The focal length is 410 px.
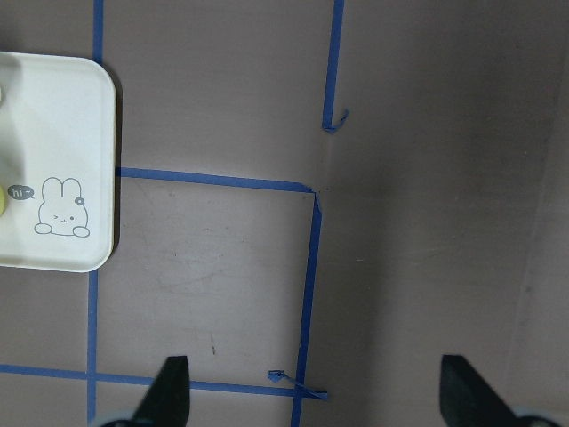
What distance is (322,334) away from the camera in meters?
0.472

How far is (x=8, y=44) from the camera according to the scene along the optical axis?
1.374 ft

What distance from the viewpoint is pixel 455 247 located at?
0.456 meters

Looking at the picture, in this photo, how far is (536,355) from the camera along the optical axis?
1.566 ft

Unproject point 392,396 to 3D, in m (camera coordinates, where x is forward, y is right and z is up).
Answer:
(0.484, 0.124, -0.213)

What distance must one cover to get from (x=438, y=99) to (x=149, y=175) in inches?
12.41

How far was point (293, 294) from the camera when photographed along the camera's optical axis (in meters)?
0.464

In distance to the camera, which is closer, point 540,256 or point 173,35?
point 173,35

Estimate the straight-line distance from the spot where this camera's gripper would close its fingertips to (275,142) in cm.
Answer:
30.8

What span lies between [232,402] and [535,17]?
53.2 centimetres

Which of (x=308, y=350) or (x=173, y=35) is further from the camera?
(x=308, y=350)

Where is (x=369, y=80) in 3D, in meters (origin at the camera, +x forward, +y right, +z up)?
(0.427, 0.086, 0.139)

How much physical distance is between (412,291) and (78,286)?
0.374 meters

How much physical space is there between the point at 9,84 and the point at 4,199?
121 mm

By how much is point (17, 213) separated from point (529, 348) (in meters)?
0.594

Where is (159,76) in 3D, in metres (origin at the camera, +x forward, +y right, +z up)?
(0.425, -0.131, 0.143)

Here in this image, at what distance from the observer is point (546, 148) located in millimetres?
439

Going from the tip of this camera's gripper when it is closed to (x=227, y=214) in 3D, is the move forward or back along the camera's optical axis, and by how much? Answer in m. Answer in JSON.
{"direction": "forward", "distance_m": 0.288}

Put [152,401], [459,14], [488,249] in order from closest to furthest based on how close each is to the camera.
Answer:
[152,401] < [459,14] < [488,249]

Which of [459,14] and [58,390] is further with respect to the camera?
[58,390]

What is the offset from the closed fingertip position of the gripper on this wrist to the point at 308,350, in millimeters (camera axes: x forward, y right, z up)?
(314, 13, -98)

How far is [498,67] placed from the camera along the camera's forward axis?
1.395ft

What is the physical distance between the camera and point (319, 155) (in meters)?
0.439

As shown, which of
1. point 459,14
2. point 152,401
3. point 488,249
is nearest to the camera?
point 152,401

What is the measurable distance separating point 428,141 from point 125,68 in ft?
1.065

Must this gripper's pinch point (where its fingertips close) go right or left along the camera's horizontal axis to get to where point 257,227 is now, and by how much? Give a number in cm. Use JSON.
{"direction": "left", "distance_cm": 4.5}

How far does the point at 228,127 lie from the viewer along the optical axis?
1.423 feet
